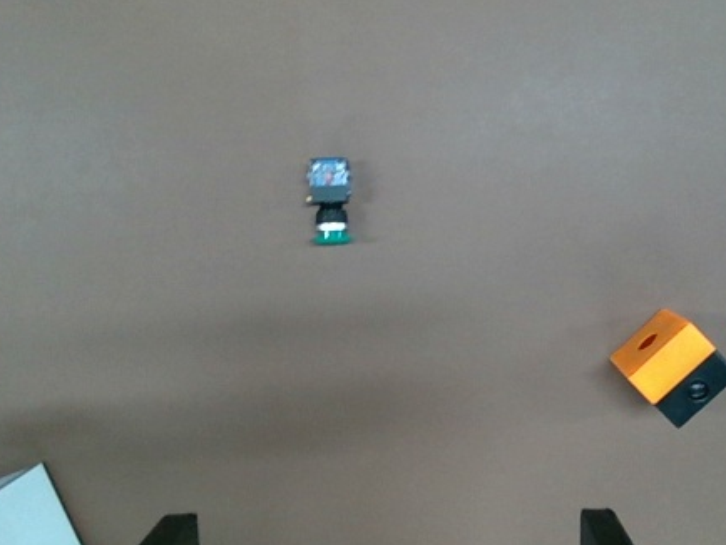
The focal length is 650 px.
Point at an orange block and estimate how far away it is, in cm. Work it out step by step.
Pixel: (666, 350)
Endpoints: (632, 382), (693, 325)
Size in the image = sqrt((693 - 632)**2 + (382 - 325)**2) = 83 px
Real size ~ 7.0 cm
Depth = focal length * real size / size in the image = 650 * 7.0 / 83 = 54.8 cm
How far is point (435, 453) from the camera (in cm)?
65.2
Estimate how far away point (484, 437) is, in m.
0.647
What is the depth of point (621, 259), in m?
0.615
